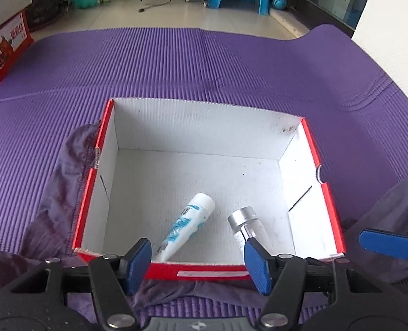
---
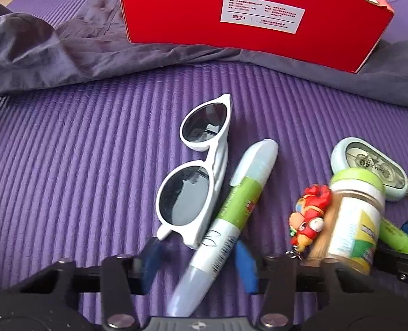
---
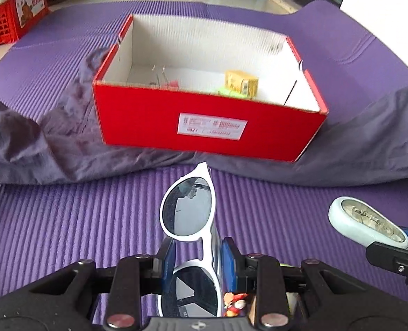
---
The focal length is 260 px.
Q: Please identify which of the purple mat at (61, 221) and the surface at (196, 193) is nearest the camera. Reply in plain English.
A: Looks like the surface at (196, 193).
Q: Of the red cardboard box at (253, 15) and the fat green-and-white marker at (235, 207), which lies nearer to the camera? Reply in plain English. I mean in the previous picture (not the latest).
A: The fat green-and-white marker, I think.
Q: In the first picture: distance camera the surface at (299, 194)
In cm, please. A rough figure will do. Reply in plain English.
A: The depth is 36 cm.
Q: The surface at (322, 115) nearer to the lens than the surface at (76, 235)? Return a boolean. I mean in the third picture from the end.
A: false
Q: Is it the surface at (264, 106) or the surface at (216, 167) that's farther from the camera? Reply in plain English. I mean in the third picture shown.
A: Probably the surface at (216, 167).
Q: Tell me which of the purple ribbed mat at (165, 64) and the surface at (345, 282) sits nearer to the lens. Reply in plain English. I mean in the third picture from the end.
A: Pretty sure it's the surface at (345, 282).
